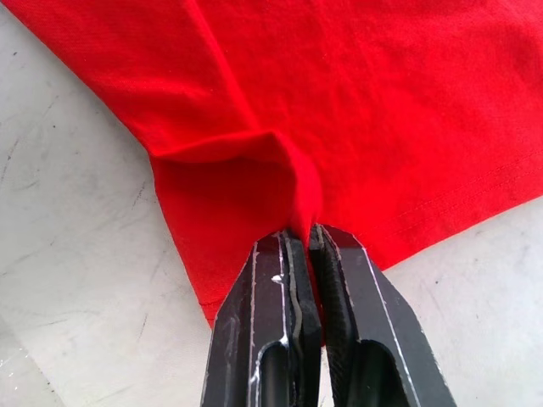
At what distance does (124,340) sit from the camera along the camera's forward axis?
0.395 ft

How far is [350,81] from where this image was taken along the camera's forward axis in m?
0.12

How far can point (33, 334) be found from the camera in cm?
11.9

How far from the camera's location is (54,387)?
121mm

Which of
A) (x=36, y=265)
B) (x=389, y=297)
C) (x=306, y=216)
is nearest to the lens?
(x=389, y=297)

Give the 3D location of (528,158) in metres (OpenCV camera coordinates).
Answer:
(0.103, -0.018, 0.131)

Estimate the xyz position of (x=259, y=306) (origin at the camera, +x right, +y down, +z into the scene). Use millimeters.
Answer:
(-2, 19, 62)

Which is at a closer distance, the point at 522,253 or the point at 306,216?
the point at 306,216

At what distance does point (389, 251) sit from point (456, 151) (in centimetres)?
4.8

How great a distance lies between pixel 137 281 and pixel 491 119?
0.15m

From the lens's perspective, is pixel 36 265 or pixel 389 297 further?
pixel 36 265

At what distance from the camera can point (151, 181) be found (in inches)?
4.64

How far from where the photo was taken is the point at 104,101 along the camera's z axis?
0.363 ft

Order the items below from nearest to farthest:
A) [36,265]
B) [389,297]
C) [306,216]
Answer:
[389,297]
[306,216]
[36,265]

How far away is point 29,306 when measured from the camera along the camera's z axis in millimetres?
119

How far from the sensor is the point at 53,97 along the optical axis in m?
0.12

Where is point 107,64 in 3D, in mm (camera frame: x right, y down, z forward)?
(-55, -47, 111)

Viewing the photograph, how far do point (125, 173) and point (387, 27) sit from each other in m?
0.11

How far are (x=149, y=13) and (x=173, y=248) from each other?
3.18 inches

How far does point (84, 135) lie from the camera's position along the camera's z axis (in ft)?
0.38

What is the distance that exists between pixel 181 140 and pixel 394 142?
0.08m

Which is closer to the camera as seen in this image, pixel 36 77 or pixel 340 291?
pixel 340 291
